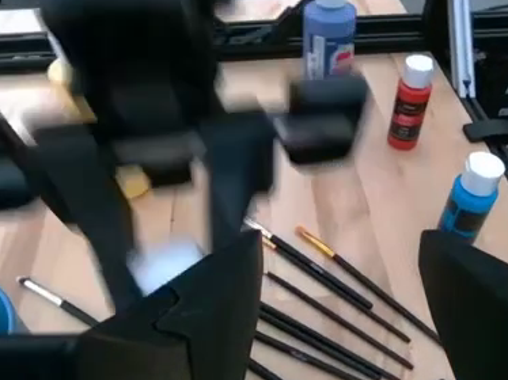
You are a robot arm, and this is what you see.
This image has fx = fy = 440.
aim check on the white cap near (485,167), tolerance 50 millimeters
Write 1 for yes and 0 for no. 0
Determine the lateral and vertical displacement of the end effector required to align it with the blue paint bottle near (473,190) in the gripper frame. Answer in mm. 114 to the right, 66 down
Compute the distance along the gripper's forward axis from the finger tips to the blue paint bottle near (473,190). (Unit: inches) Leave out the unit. 8.1
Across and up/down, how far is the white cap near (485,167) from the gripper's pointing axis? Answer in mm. 121 to the right, 47 down
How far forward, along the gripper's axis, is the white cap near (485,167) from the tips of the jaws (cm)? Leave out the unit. 20.4
